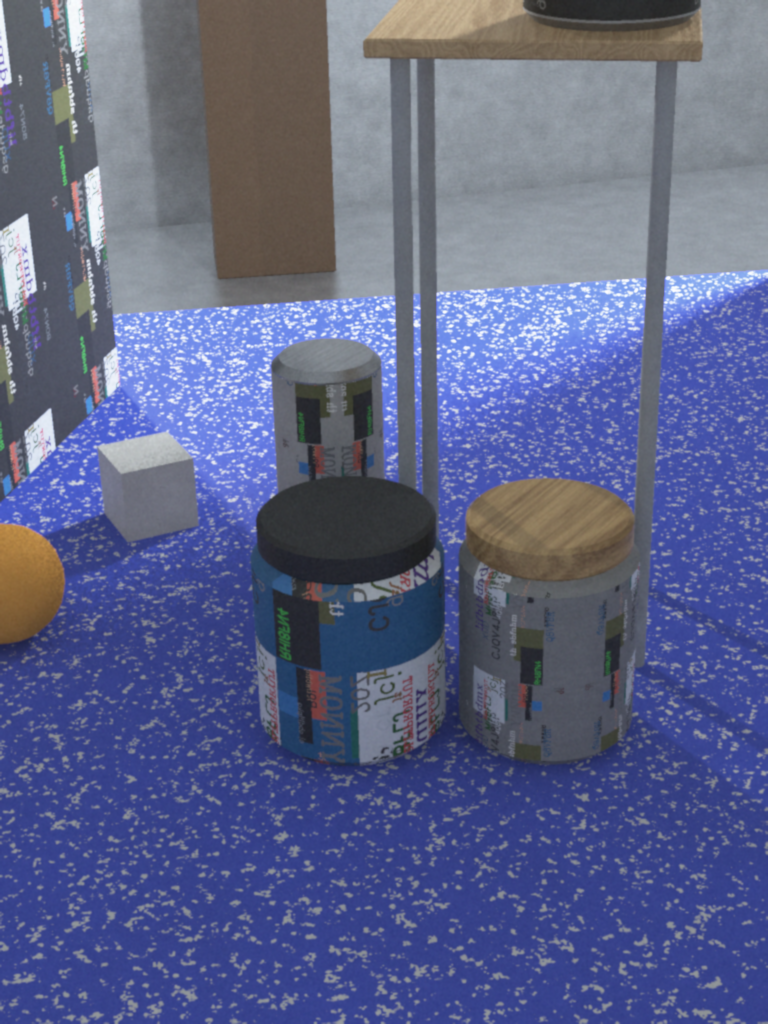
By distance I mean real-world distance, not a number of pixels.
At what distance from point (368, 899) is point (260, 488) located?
374 millimetres

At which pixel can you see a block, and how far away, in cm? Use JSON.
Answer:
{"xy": [148, 486], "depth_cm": 90.9}

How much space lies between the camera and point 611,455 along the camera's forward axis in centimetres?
100.5

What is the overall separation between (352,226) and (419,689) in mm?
3333

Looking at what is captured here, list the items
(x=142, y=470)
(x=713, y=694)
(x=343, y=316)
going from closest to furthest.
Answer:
(x=713, y=694) < (x=142, y=470) < (x=343, y=316)

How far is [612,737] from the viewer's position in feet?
2.365

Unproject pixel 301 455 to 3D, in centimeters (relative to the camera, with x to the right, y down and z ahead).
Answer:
(-3.9, -2.7, 79.2)

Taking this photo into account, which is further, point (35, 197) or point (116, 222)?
point (116, 222)

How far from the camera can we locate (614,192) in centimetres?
416.9

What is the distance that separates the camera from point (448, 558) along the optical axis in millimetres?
892

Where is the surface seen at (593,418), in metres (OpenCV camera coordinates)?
(0.132, -0.059, 1.056)

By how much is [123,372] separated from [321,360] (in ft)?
1.271

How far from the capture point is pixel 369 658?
0.693 m

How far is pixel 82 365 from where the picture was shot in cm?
105.9

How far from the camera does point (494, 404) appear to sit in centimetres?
108.0

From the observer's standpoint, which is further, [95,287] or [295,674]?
[95,287]

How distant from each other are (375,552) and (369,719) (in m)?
0.077

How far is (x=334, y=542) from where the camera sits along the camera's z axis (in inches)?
26.94
